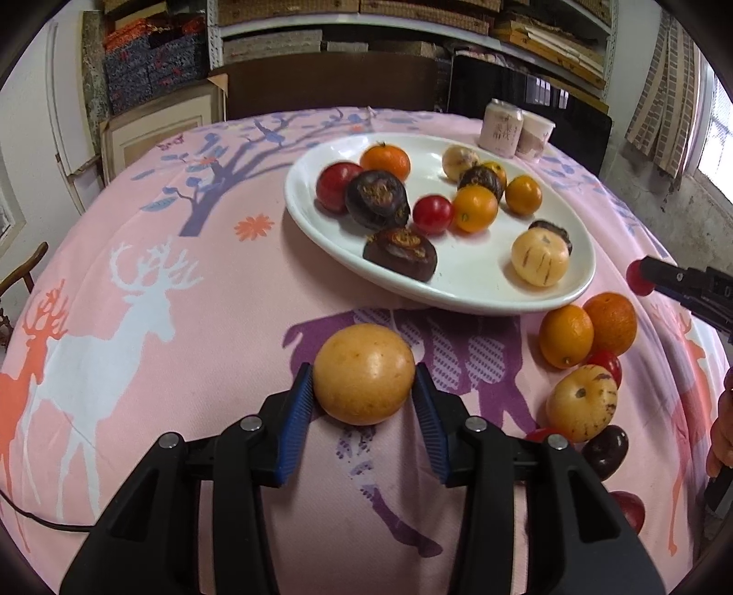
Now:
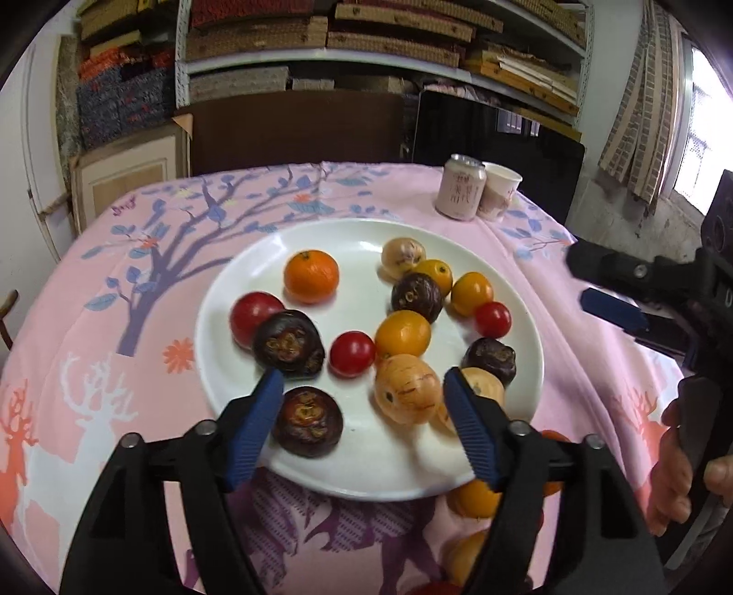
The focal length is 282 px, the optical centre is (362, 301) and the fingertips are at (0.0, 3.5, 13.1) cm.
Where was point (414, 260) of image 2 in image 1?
[472, 162]
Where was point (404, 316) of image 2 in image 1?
[475, 188]
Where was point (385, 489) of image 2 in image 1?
[490, 300]
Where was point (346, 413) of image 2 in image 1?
[437, 250]
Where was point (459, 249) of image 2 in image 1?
[508, 163]
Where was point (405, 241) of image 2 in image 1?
[463, 148]
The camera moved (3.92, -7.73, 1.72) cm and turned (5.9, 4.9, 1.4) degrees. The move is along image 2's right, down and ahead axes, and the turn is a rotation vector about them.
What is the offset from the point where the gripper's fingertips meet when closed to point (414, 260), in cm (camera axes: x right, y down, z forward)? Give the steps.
Same point in image 1: (472, 162)
Lens distortion: too large to triangulate
Depth by eye ≈ 24.2 cm
Right of the camera ≈ 4.6 cm
Down from the camera ≈ -3.6 cm
From the fingertips = (right, down, depth) − fingertips = (4.6, -3.6, 24.2) − (0.0, 3.5, 13.1) = (4.6, -7.1, 11.1) cm
Would the fingertips close on that exact spot? no
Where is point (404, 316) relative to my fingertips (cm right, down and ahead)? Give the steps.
Same point in image 1: (475, 188)
Lens distortion: too large to triangulate
Depth by eye ≈ 18.5 cm
Right of the camera = (x − centre x) × depth ÷ focal length = (404 − 362) × 18.5 ÷ 282 = 2.8 cm
Down from the camera = (y − centre y) × depth ÷ focal length = (316 − 301) × 18.5 ÷ 282 = 1.0 cm
From the fingertips = (right, down, depth) − fingertips = (2.8, 1.0, 18.5) − (0.0, 3.5, 13.1) = (2.8, -2.5, 5.4) cm
Would the fingertips close on that exact spot? no
